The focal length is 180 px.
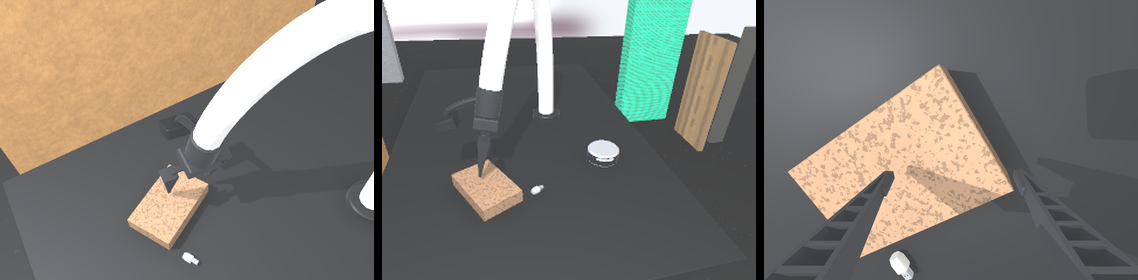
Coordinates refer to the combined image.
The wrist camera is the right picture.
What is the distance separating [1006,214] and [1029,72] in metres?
0.12

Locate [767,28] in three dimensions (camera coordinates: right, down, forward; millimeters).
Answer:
(-150, -92, 147)

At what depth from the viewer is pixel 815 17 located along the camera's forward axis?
0.457ft

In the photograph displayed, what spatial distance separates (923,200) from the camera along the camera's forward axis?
13.3 centimetres

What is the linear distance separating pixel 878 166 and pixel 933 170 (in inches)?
1.61

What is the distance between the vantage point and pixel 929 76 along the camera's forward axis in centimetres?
10.8

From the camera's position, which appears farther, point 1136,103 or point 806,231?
point 806,231

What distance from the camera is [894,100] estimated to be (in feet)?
0.38

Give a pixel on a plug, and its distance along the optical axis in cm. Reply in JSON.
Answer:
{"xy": [901, 264], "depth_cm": 18.2}

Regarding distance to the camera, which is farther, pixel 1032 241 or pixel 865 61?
pixel 1032 241

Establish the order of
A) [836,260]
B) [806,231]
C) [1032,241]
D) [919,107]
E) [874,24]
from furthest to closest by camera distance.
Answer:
1. [806,231]
2. [1032,241]
3. [874,24]
4. [919,107]
5. [836,260]

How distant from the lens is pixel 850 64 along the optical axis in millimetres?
146

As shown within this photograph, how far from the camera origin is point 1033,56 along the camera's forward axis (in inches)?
4.96

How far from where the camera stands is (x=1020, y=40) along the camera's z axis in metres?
0.12

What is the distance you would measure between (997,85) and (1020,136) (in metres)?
0.04

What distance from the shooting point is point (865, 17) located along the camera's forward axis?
0.441ft

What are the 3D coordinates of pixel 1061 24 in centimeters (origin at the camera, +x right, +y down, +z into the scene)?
(7.4, -7.7, 11.9)

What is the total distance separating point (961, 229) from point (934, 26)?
17.7cm

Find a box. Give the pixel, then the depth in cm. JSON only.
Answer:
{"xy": [918, 157], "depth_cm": 12.4}
